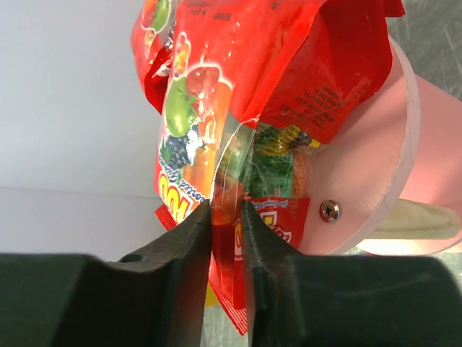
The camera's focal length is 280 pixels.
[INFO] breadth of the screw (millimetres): 11
